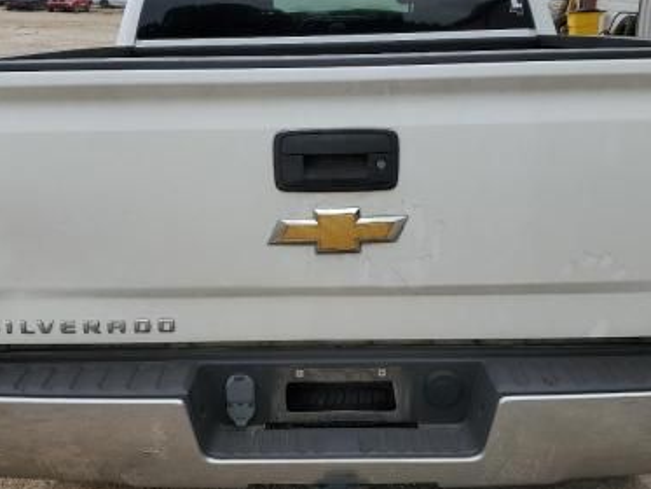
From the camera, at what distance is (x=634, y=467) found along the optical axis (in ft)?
7.42

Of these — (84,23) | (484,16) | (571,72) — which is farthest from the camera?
(84,23)

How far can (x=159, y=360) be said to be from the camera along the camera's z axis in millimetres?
2251

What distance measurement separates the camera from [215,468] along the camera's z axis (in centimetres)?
221

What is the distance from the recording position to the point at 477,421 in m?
2.22

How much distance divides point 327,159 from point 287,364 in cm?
55

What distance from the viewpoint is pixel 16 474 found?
7.62 ft

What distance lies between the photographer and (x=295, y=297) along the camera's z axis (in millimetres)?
2202

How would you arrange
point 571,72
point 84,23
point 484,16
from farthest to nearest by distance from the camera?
point 84,23, point 484,16, point 571,72

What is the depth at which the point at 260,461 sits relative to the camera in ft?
7.22

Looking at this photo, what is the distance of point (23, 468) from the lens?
7.51 ft

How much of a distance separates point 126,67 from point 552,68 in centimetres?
104

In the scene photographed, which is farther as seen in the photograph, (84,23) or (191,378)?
(84,23)

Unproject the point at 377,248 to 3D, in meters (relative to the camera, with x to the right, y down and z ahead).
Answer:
(0.13, 0.01, 2.15)

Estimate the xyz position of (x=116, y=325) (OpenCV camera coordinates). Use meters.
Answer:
(-0.55, 0.21, 2.23)

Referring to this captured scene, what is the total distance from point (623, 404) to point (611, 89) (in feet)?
2.56

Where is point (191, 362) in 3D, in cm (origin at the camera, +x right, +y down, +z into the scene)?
(-35, 31, 223)

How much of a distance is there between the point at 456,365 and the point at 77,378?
3.24ft

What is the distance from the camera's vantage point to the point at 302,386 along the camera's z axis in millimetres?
2308

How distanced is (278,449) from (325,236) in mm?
577

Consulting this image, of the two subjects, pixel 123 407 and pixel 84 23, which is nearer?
pixel 123 407

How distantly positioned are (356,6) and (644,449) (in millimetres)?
2519

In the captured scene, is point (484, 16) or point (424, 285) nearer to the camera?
point (424, 285)
